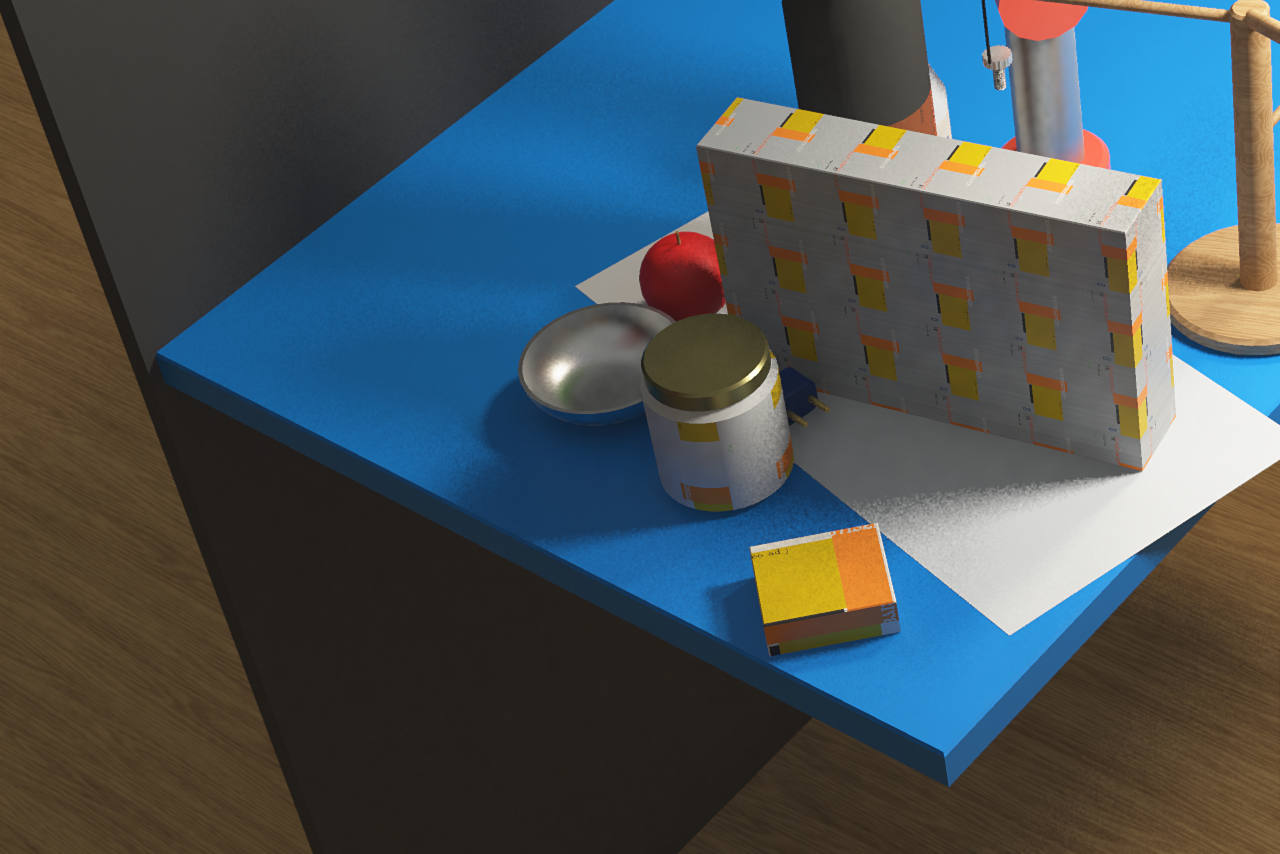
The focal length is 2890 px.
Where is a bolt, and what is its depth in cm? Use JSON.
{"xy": [998, 63], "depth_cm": 187.3}
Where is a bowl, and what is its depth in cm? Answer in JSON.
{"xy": [591, 362], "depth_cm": 197.2}
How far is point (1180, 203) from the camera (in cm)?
200.2
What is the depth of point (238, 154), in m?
2.06
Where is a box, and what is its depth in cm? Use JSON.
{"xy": [824, 589], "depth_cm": 173.9}
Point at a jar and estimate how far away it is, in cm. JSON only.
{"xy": [716, 412], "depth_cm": 178.7}
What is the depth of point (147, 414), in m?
3.50
